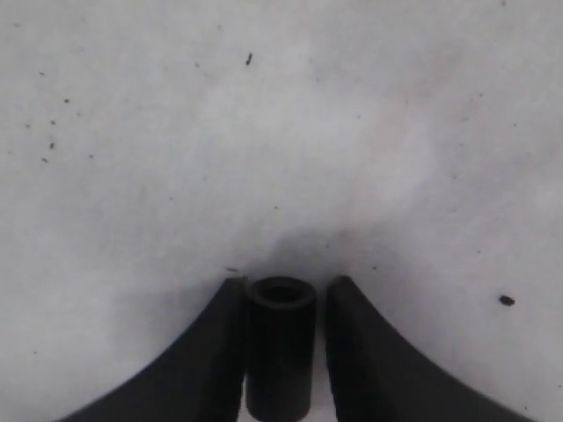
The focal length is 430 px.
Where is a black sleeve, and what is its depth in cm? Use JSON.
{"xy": [279, 348], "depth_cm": 10.5}
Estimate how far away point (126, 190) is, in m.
0.116
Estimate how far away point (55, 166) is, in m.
0.114
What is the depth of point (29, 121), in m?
0.111
